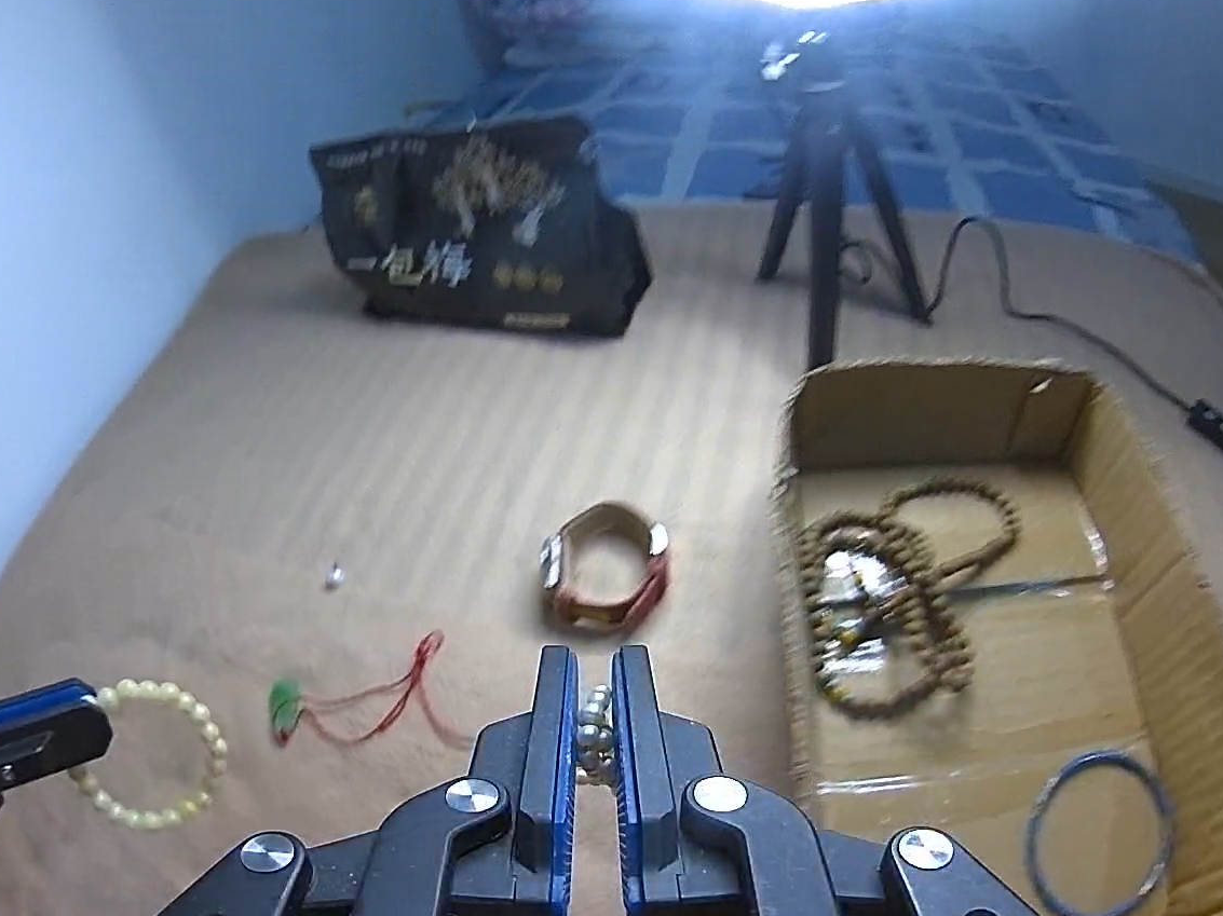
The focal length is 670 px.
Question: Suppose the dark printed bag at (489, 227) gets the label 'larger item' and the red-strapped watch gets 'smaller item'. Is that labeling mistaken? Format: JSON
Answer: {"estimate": "no"}

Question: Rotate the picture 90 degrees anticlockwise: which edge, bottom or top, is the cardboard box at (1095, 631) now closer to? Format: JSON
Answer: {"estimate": "top"}

